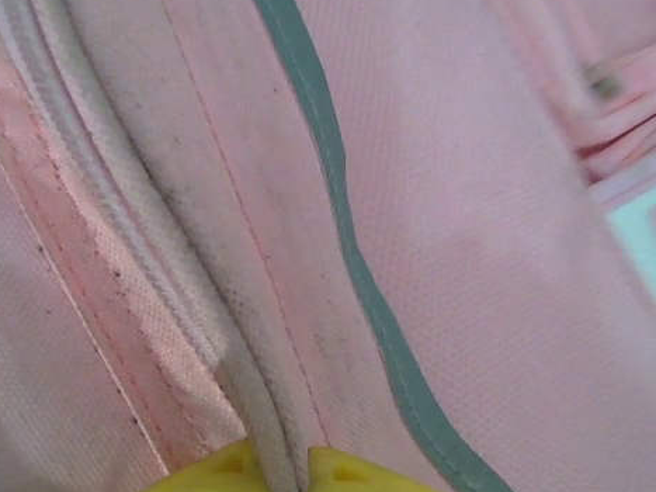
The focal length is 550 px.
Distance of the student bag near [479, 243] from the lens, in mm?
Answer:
Approximately 160 mm
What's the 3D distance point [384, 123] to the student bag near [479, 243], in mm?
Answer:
Approximately 44 mm
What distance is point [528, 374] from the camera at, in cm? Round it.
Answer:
Approximately 16 cm
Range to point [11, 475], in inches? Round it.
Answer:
Approximately 4 in
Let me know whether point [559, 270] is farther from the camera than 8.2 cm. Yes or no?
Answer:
Yes
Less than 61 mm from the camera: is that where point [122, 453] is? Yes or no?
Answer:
No
